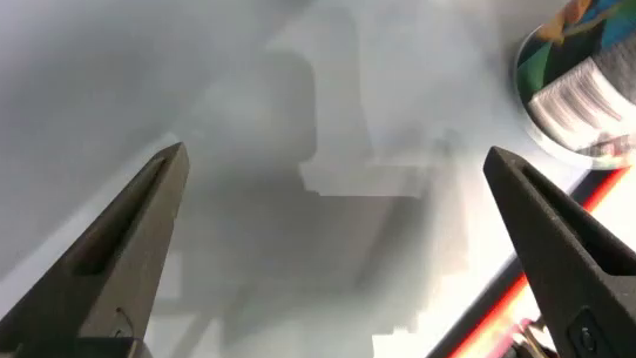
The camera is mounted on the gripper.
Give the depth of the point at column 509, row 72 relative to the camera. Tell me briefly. About 172 millimetres.
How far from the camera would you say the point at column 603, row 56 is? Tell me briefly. The point at column 603, row 56 sits about 114 millimetres away.
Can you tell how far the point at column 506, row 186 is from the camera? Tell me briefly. Approximately 119 millimetres.
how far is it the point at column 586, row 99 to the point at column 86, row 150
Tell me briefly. Around 196 millimetres, point to point.
